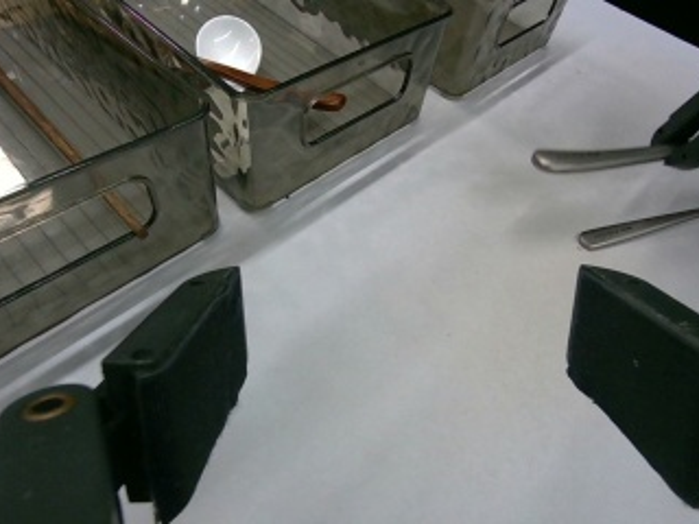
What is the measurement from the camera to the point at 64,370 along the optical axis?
0.202 m

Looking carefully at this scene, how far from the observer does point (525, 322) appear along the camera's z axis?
0.244 meters

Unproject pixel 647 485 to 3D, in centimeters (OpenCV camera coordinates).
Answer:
(13.2, 9.9, 20.1)

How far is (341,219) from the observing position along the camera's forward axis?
0.887 feet

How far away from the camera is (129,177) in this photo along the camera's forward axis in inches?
7.36

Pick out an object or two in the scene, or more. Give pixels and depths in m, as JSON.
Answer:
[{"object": "held utensil", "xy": [595, 160], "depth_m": 0.263}, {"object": "fork", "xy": [697, 212], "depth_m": 0.310}]

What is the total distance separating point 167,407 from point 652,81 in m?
0.485

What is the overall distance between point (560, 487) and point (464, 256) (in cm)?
12.3

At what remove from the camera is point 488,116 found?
0.346 m

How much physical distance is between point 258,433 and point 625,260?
9.07 inches

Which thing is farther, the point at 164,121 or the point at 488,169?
the point at 488,169

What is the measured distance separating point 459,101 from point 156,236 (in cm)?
24.2

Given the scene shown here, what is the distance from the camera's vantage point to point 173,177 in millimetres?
203

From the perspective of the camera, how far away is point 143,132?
0.268 meters

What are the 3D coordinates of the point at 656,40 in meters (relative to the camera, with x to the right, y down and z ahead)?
(0.308, -0.223, 0.458)

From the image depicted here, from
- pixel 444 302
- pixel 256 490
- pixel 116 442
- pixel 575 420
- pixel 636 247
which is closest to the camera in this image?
pixel 116 442

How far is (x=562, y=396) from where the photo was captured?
222 mm

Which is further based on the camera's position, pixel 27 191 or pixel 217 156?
pixel 217 156
